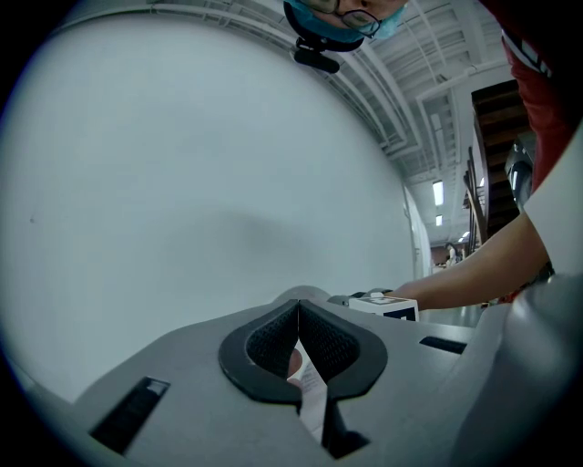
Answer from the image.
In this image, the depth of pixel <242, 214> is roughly 0.318 m.
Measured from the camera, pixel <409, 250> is 1.392 m away.
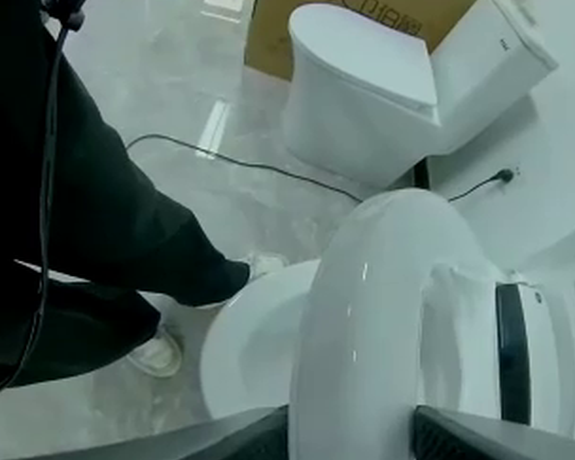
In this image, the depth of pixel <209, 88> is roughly 1.096 m.
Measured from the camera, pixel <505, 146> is 0.695 m away.
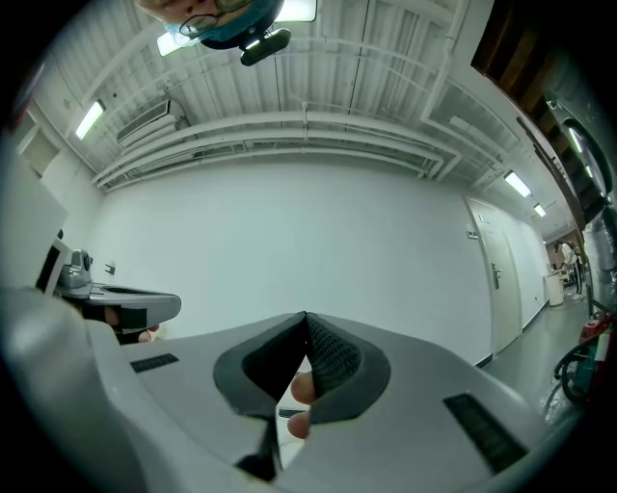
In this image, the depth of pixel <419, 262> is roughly 1.041 m.
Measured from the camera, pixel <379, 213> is 1.224 m away.
